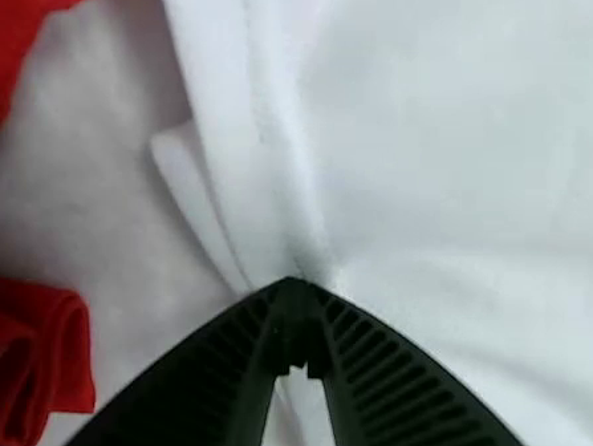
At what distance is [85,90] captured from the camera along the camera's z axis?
105 mm

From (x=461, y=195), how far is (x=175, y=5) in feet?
0.20

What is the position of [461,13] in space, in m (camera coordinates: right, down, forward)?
(0.027, -0.035, 0.098)

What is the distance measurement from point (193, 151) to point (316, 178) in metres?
0.02

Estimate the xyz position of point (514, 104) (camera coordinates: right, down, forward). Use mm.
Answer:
(38, -21, 104)

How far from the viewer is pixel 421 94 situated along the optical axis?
0.10 meters

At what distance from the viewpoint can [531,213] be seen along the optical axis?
11.2 cm

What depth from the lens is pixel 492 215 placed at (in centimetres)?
11.3

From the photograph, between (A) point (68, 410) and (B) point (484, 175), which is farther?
(A) point (68, 410)

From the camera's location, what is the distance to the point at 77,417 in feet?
0.45

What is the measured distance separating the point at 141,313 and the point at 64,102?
43 millimetres

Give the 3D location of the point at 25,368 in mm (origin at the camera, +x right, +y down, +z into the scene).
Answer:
(-51, 27, 118)

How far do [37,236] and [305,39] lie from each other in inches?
2.47

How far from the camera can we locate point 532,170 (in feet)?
0.36

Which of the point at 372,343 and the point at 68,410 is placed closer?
the point at 372,343

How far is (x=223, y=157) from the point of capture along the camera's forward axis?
10.8cm

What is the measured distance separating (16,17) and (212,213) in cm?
4.5

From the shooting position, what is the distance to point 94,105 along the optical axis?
10.6 centimetres

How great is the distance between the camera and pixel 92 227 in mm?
116

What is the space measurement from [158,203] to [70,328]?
3.4 cm
